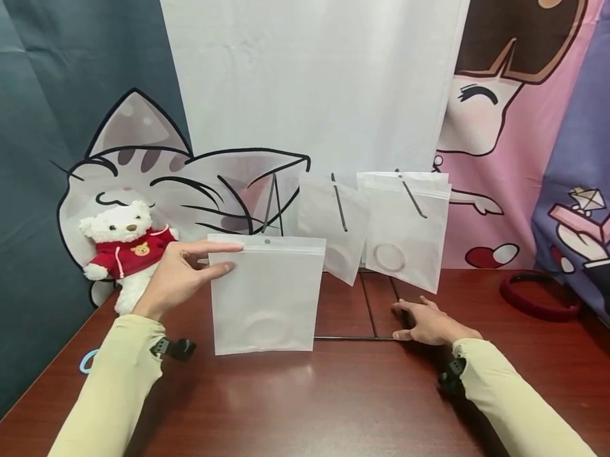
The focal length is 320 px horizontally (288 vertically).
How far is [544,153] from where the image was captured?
0.607m

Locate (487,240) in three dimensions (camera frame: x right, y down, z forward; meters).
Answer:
(0.416, 0.030, 0.738)

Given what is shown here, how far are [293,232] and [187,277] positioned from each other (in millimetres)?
349

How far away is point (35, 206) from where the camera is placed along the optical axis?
52.7cm

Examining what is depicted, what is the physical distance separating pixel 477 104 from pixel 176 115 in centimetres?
56.8

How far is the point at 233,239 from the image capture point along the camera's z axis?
0.422 m

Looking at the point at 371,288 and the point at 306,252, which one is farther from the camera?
the point at 371,288

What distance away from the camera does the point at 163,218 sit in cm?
75.7

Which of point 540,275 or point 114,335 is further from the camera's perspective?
point 540,275

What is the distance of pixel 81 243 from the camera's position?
0.641m

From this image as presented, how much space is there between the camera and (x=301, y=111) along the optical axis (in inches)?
23.34

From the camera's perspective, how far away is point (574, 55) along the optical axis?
0.527m

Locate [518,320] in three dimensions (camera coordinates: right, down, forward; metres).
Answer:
(0.406, 0.195, 0.618)

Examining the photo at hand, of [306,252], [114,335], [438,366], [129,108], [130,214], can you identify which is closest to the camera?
[114,335]

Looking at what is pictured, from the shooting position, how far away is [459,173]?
2.178 ft

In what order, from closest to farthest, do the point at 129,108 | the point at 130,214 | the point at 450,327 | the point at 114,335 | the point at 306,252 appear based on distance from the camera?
the point at 114,335 < the point at 306,252 < the point at 450,327 < the point at 129,108 < the point at 130,214

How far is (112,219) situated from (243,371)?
1.422 ft

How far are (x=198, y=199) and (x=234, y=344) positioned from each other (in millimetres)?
366

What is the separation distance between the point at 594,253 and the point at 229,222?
2.340ft

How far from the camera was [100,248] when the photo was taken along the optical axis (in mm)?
674

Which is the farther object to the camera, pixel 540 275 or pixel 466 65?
pixel 540 275

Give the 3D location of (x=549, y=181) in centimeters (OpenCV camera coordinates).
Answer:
(47.1, -10.1, 62.5)

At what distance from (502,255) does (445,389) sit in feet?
1.373
